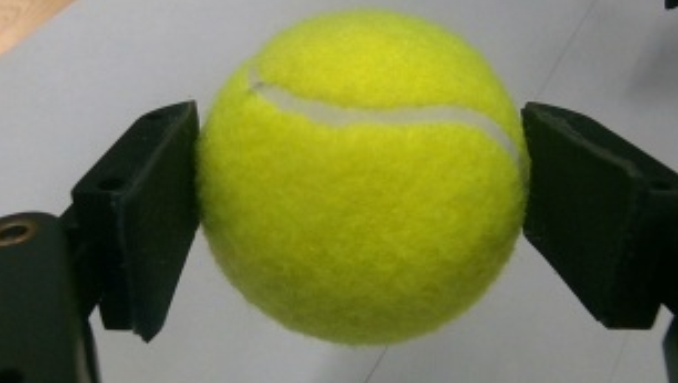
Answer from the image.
[request] pixel x=171, y=198 further than 3.5 centimetres from cam
[reply] Yep
[request] How far do you reckon pixel x=665, y=125 is from the tennis ball at x=362, y=171, in cm? A rough figure will do. Digits only.
[reply] 30
[request] Depth to the tennis ball at x=362, y=171, please. [cm] A rough figure will do. Digits only.
[reply] 6
[request] What's the z-distance of pixel x=209, y=342 from the camera, in cm? A rough figure will do. Digits only.
[reply] 22
[request] Please tell me whether pixel x=247, y=315 or pixel x=306, y=118 is farther from the camera.
[reply] pixel x=247, y=315
[request] camera to pixel x=54, y=96 distance pls
[cm] A rough figure will do. Digits only.
[reply] 29
[request] Let me know the depth of pixel x=36, y=200. [cm] A rough figure will do. Digits only.
[reply] 25
